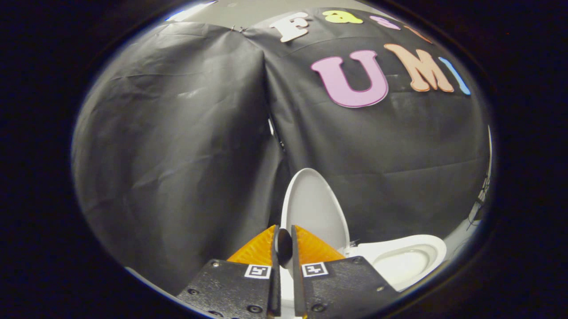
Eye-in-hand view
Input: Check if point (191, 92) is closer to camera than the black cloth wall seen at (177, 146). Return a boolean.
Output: False
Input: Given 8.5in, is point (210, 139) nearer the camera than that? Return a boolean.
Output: False
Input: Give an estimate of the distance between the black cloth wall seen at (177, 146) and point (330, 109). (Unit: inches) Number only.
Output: 21.0
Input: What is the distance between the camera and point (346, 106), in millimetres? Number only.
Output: 482
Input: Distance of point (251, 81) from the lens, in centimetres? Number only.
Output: 45.7
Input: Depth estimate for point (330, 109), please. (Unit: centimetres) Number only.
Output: 51.2
